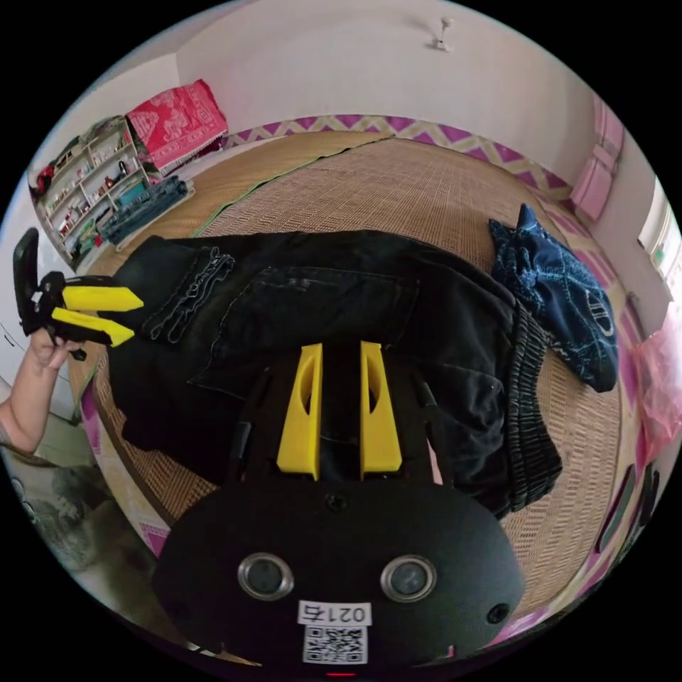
distance camera the point at (461, 469)
Answer in centimetres.
=> The point at (461, 469) has a depth from the camera of 16.7 cm.
Quick sanity check: the point at (452, 234) more than 20 cm out from the camera?
=> yes
Length of the straight line joining the point at (226, 207) and the point at (457, 231), in centimetres?
=> Straight-line distance, the point at (226, 207) to the point at (457, 231): 74.7 cm.
The point at (484, 347) closer than 10 cm to the lens?
=> no
Is the point at (226, 207) nearer to the point the photo was taken from than the point at (244, 224)?
=> no
Work out how far the point at (458, 449) is from the camera's viewpoint. Answer in centimetres.
=> The depth of the point at (458, 449) is 17.6 cm.
